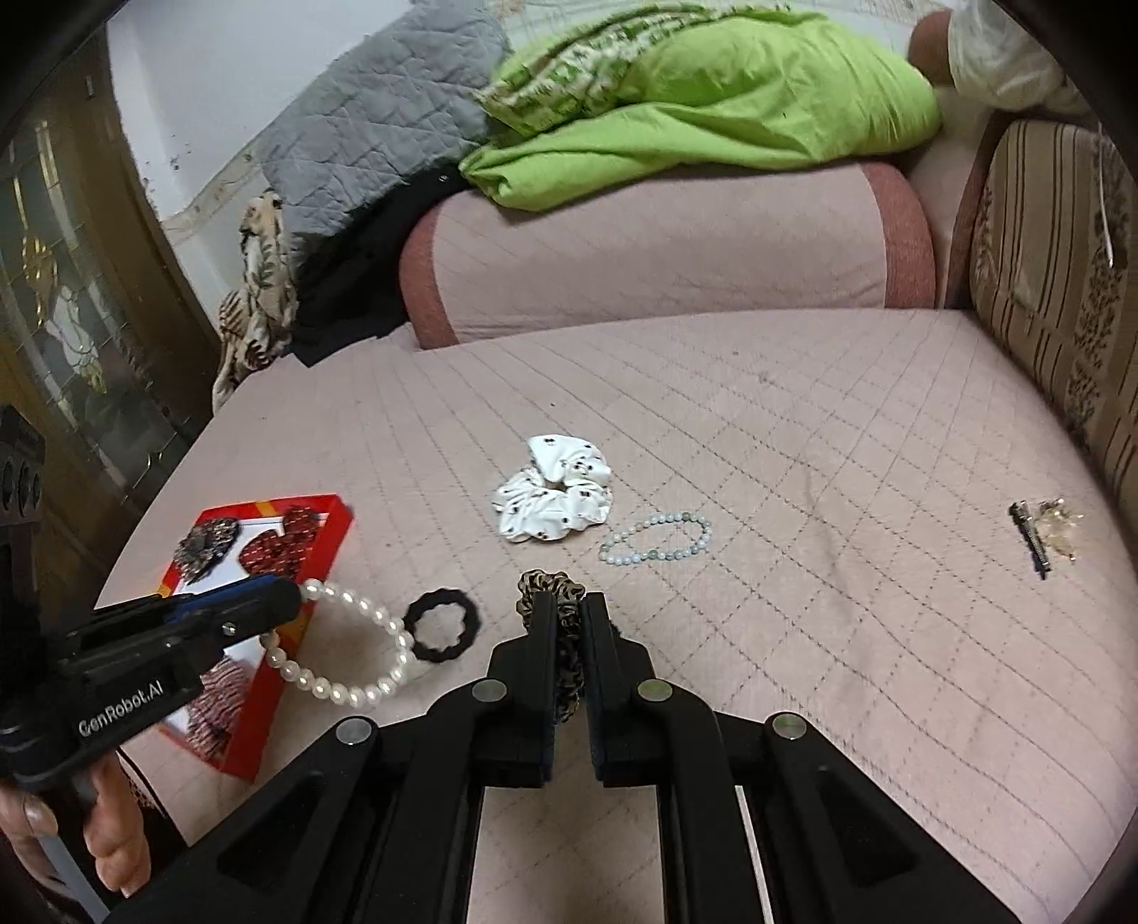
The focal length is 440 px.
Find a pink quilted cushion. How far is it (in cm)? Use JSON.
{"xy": [681, 242], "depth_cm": 46.0}
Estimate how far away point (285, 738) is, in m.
0.229
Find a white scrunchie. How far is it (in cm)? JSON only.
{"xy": [531, 502], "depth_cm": 29.8}
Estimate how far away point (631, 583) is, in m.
0.268
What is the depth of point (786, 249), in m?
0.425
